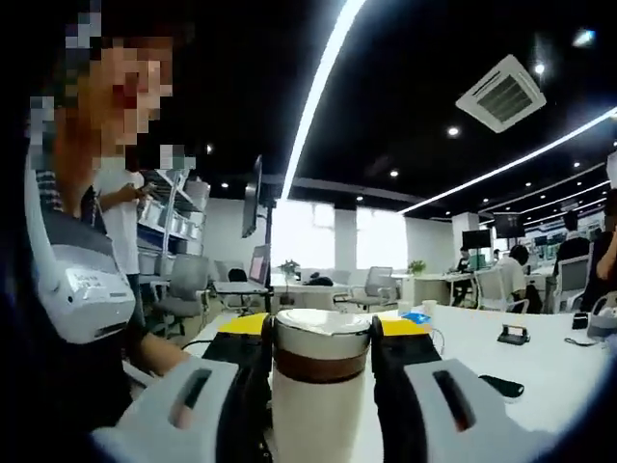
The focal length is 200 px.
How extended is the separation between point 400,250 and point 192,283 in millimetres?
4960

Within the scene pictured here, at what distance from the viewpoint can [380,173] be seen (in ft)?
12.82

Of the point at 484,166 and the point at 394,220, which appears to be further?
the point at 394,220

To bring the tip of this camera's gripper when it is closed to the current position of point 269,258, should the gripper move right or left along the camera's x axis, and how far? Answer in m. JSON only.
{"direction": "left", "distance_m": 0.253}

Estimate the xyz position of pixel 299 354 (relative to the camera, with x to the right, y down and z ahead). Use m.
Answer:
(-0.009, 0.060, 0.083)

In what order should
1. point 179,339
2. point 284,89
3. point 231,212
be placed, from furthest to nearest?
1. point 231,212
2. point 284,89
3. point 179,339

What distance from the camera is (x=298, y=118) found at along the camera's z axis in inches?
100.39

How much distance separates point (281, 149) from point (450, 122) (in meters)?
2.77

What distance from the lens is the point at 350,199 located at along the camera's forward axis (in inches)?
206.13

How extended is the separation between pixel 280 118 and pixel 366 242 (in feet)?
12.12

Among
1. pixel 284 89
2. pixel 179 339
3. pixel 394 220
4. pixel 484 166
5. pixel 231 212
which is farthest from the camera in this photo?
pixel 394 220

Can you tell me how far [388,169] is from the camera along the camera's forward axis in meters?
3.73

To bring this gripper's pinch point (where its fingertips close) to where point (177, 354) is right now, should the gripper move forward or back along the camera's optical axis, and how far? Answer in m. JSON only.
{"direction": "forward", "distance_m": 0.137}

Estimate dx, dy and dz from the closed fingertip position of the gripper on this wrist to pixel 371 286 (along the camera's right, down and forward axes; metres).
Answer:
(0.807, 0.849, 2.799)

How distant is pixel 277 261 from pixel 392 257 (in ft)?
9.79

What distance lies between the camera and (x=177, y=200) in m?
2.25

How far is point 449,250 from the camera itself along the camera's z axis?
17.128 feet

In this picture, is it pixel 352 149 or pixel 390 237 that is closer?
pixel 352 149

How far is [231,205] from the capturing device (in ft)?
14.86

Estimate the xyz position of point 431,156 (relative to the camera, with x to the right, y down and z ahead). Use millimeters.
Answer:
(2058, -1280, 3118)

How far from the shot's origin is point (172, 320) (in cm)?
160.8

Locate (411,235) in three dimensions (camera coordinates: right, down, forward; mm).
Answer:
(2615, 236, 5284)

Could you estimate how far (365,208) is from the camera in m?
5.38

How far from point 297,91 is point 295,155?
1088 millimetres

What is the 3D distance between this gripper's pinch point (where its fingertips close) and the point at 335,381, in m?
0.05

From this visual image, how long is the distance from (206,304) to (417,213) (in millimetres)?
5605
